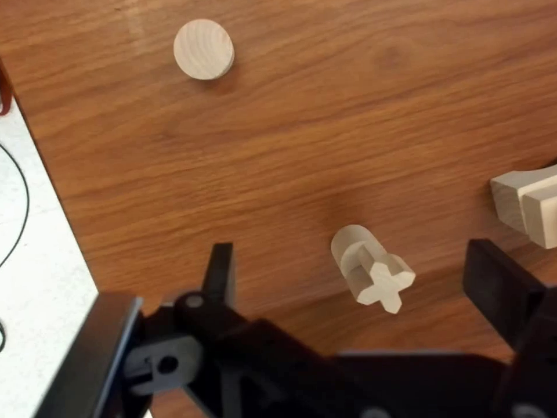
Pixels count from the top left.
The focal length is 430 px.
### How far away does the spot at (65, 248) sit from the point where this was shot? Answer in cm. Answer in JSON.
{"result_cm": 106.2}

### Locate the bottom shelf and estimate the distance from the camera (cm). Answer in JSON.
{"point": null, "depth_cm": null}

### Tell me the distance from the viewpoint to the spot at (242, 234). Answer in cm. Answer in JSON.
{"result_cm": 27.1}

